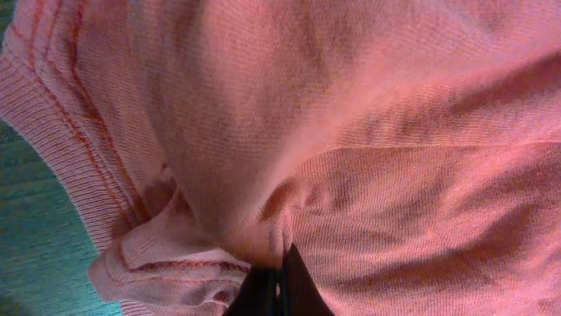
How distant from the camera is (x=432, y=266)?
0.304 ft

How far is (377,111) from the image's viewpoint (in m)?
0.078

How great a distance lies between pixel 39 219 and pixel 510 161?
0.153 metres

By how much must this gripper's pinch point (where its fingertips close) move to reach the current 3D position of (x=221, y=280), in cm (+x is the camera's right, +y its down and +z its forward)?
(-1.9, 0.8, 0.1)

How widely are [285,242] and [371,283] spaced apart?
0.112 feet

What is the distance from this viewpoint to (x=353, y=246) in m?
0.090

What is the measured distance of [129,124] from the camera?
0.083 meters

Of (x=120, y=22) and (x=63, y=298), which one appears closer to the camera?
(x=120, y=22)

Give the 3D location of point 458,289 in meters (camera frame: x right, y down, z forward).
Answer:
(0.057, 0.042, 0.092)

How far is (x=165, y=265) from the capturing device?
89 millimetres

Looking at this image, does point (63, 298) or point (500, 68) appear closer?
point (500, 68)

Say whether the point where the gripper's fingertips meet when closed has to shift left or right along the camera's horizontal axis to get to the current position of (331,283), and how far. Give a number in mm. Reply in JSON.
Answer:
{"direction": "right", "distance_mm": 18}

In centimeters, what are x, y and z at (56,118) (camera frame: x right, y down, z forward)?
(-6.4, -1.2, 8.0)

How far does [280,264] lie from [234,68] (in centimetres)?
5.4

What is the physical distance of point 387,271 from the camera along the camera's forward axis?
0.093 meters

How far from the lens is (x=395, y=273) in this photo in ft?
0.306

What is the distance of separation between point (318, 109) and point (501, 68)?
0.177 ft

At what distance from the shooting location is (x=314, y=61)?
0.222ft

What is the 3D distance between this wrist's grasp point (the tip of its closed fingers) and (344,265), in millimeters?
22

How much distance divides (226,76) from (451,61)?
0.057 metres

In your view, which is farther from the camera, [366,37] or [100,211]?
[100,211]

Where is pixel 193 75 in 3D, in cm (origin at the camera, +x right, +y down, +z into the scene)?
(-2.2, -2.0, 7.0)

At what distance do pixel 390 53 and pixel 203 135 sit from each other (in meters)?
0.050

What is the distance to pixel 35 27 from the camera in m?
0.073
